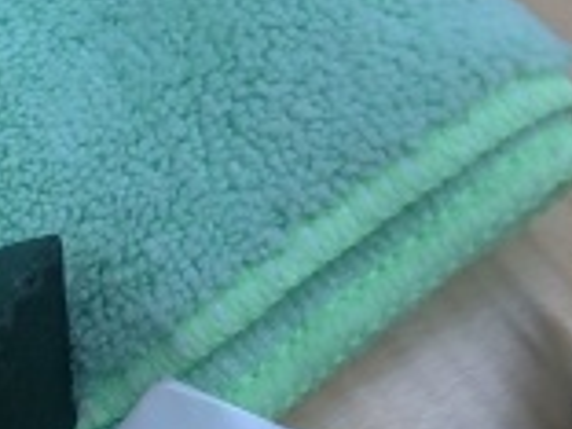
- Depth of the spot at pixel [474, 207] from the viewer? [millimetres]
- Maybe 99 millimetres.
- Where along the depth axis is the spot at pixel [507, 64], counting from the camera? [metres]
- 0.106 metres from the camera.
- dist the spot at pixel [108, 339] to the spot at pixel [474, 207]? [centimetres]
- Roughly 4.7 centimetres in a straight line.
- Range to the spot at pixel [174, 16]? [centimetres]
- Roughly 10.0 centimetres.
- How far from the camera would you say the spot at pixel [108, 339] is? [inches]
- Maybe 3.5 inches.
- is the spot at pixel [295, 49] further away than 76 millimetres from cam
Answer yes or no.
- Yes
